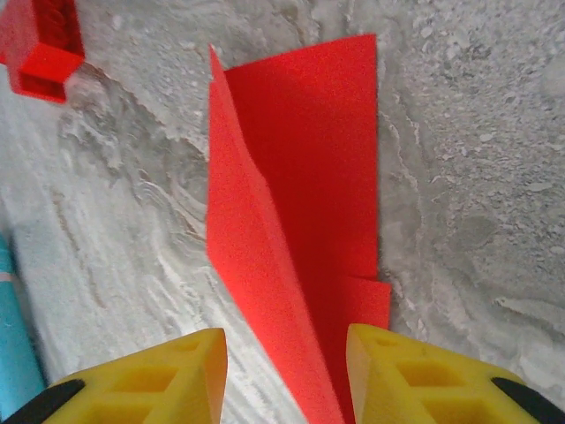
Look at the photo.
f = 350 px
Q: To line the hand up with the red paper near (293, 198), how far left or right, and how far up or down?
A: Right: 0.4 cm; up: 1.0 cm
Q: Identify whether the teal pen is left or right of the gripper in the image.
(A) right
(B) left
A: (B)
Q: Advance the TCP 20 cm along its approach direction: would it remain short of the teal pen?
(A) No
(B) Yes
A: (A)
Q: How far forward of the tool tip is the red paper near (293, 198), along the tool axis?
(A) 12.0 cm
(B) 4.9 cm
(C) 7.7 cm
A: (C)
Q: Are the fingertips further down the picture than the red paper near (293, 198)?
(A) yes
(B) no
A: (A)
